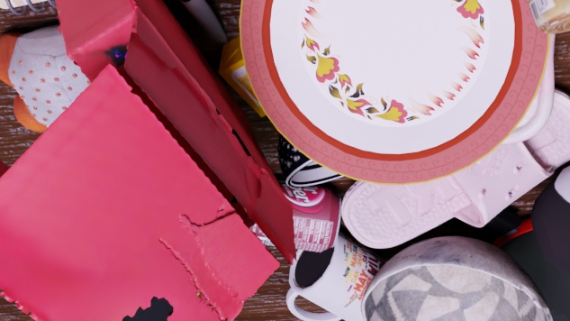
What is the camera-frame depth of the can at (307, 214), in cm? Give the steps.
Edge pixels: (250, 226), (338, 226)
Real span across the line of sight: about 8.5 cm
Span in pixels = 338 - 250 = 88 px
Focal length: about 830 px
Distance from the camera = focal length * real span / span in pixels = 830 * 8.5 / 88 = 80.2 cm
